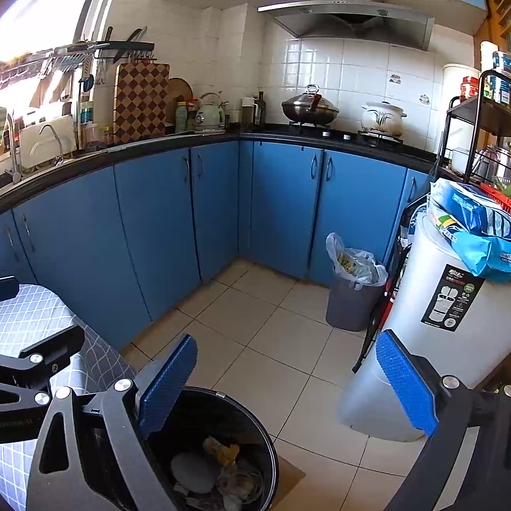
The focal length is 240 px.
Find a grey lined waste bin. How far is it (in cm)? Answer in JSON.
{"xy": [350, 306], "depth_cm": 102.4}
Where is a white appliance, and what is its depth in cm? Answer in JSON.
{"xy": [464, 327], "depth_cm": 36.5}
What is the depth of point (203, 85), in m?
1.238
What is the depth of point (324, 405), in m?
0.786
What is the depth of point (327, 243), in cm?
100.6
